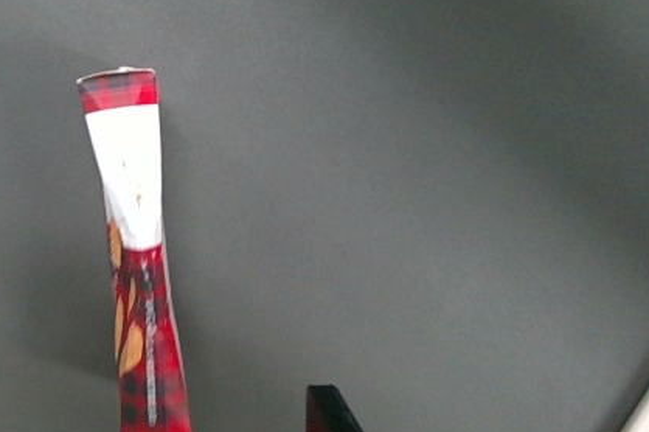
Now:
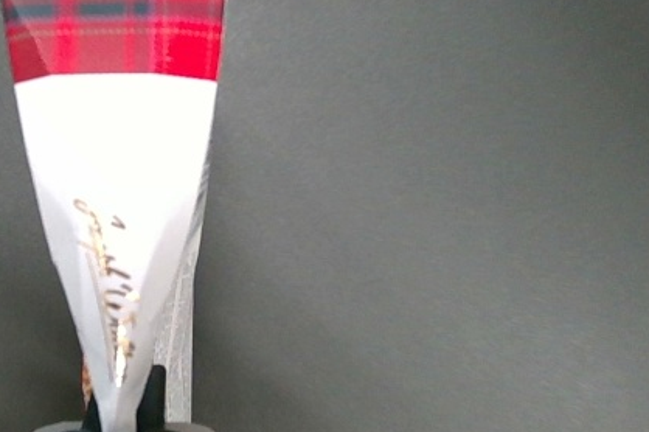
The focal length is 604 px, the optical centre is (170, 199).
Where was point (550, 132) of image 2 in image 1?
[373, 106]
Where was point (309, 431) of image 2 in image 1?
[254, 287]
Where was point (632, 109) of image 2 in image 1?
[419, 88]
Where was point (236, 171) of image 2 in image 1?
[198, 143]
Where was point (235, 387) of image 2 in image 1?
[209, 266]
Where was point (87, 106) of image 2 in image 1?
[119, 118]
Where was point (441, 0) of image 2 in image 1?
[304, 38]
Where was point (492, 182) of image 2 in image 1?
[344, 137]
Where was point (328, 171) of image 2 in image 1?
[249, 139]
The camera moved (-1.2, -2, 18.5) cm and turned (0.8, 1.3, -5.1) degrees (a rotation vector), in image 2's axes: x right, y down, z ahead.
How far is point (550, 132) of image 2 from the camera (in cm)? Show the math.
Match in image 1: (373, 106)
Lens distortion: small
With the camera's turn undone = (373, 106) rotated by (-0.8, -1.3, 5.1) degrees = (365, 133)
Parallax in x = 365 - 550 = -185 px
Pixels from centre = 365 - 170 = 195 px
Depth = (focal length * move right - pixels from centre * move ahead) / parallax = (604 * (-1.2) - 195 * 18.5) / (-185) = (-724.8 - 3607.5) / (-185) = -4332.3 / (-185) = 23.4 cm
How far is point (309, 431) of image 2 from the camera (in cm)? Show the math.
Match in image 1: (254, 287)
Lens distortion: small
With the camera's turn undone = (254, 287) rotated by (-0.8, -1.3, 5.1) degrees = (232, 302)
Parallax in y = 302 - 431 = -129 px
Pixels from centre = 302 - 199 = 103 px
Depth = (focal length * move down - pixels from centre * move ahead) / parallax = (604 * (-2) - 103 * 18.5) / (-129) = (-1208 - 1905.5) / (-129) = -3113.5 / (-129) = 24.1 cm
